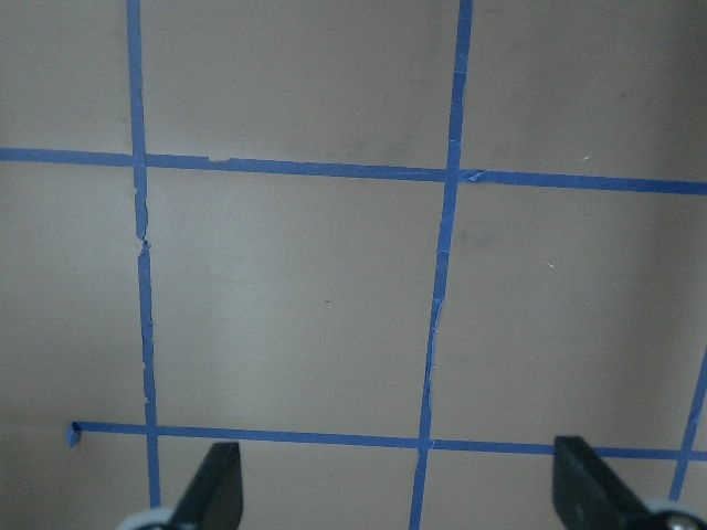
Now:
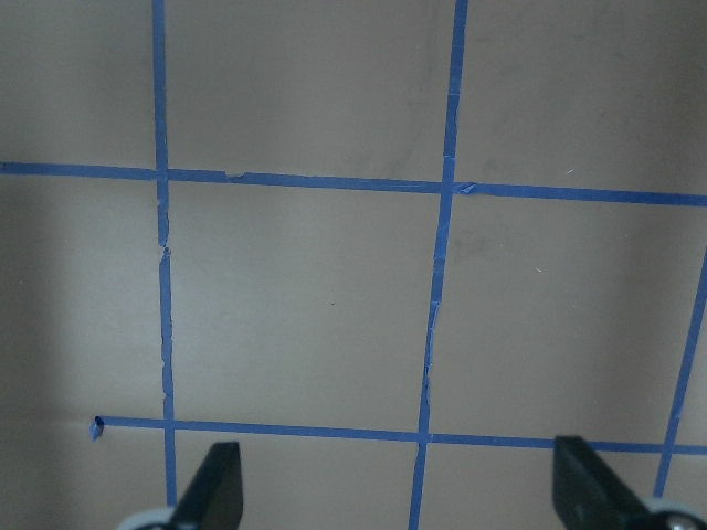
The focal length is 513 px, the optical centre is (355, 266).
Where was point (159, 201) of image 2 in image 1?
[136, 189]
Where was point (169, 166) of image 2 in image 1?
[147, 151]
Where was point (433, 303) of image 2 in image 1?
[436, 300]
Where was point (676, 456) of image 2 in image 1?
[693, 463]
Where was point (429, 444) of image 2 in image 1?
[430, 451]
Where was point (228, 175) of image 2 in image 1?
[211, 160]
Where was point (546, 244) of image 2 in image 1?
[559, 237]
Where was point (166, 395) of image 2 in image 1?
[147, 400]
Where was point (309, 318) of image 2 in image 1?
[302, 317]
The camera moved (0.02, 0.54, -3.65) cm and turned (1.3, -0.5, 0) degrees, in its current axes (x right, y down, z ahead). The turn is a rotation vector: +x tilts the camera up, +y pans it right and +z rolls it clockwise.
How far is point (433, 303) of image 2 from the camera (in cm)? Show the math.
Same point in image 1: (436, 300)
Lens distortion: small
With the camera's turn undone = (436, 300) rotated by (-1.3, 0.5, 0) degrees = (441, 312)
Shift in y = 312 - 303 = 9 px, too small to triangulate
Estimated depth ≈ 45.8 cm
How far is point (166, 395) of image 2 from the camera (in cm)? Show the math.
Same point in image 1: (147, 400)
Lens distortion: small
With the camera's turn undone = (147, 400) rotated by (-1.3, 0.5, 0) degrees = (151, 412)
Shift in y = 412 - 395 = 17 px
Pixels from centre = 412 - 266 = 146 px
Depth = (focal length · move down - pixels from centre · move ahead) / shift = (513 · 0.54 - 146 · (-3.65)) / 17 = (277.02 - (-532.9)) / 17 = 809.92 / 17 = 47.6 cm
